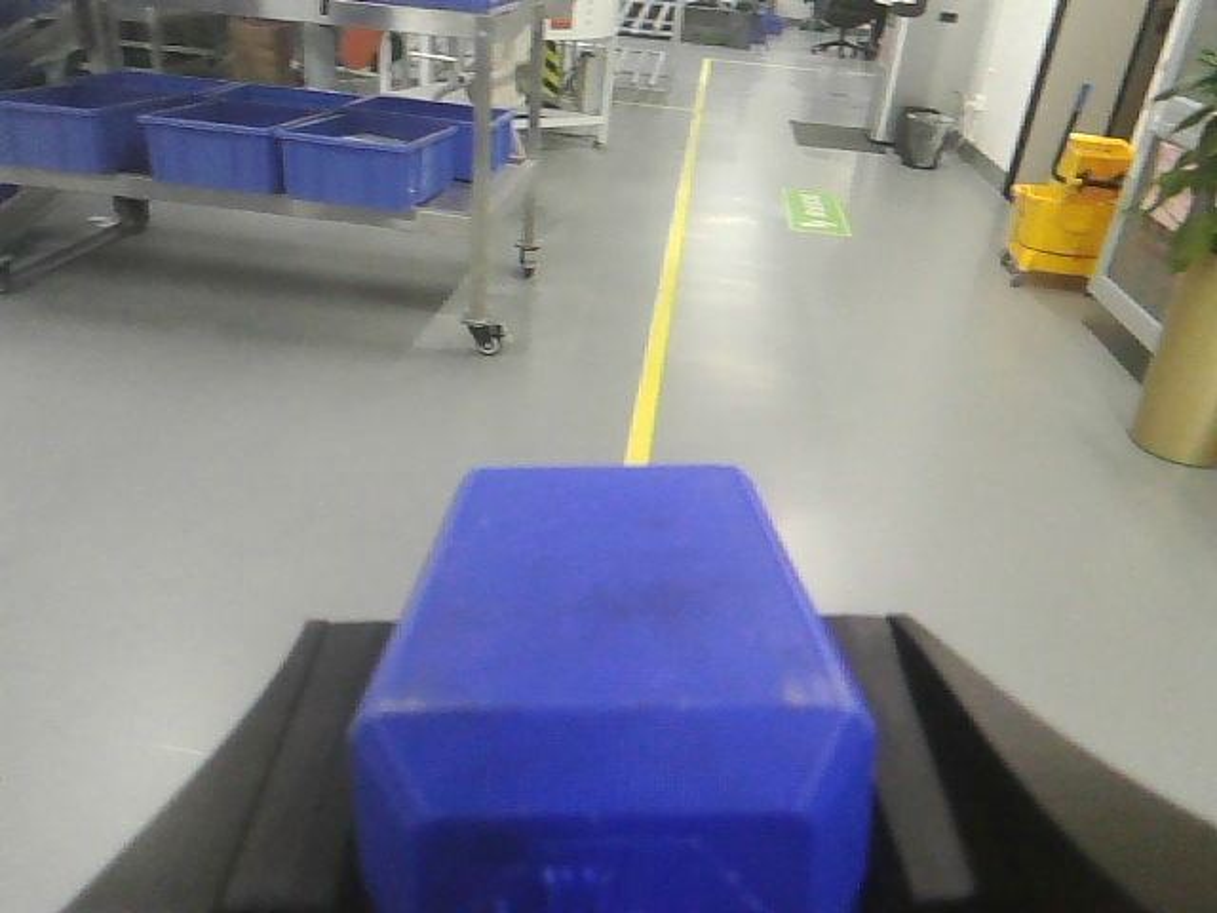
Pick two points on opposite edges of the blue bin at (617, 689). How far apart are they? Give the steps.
Real size ≈ 3.9 cm
Endpoints: (369, 689), (856, 689)
Apparent size = 856 − 369 = 487 px
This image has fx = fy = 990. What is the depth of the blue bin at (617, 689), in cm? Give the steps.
Distance = focal length × real size / apparent size = 990 × 3.9 / 487 = 7.9 cm
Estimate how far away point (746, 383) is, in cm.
261.8
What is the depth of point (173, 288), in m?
2.90
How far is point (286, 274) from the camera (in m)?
3.08
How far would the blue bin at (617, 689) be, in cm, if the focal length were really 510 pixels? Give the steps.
Distance = focal length × real size / apparent size = 510 × 3.9 / 487 = 4.1 cm
